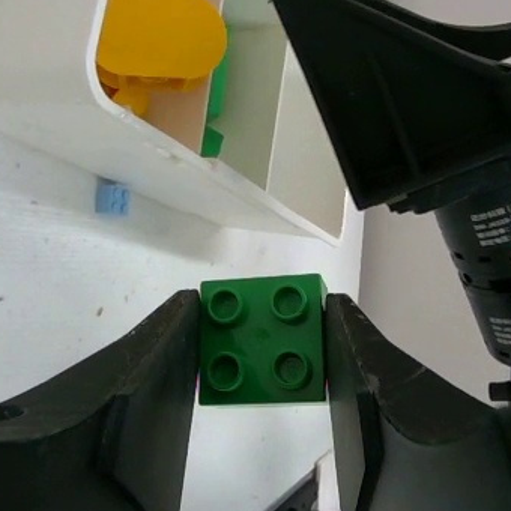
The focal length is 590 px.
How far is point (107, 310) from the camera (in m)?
0.340
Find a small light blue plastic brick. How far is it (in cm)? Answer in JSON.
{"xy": [113, 196], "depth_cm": 32.6}
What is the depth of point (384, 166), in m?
0.211
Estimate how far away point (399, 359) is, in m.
0.098
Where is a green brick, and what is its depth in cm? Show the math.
Pixel: (263, 353)
Opposite edges: (262, 278), (262, 403)
Size in pixels = 403 - 278 = 125 px
True size: about 3.2 cm
Depth = focal length * true size / size in pixels = 590 * 3.2 / 125 = 15.1 cm
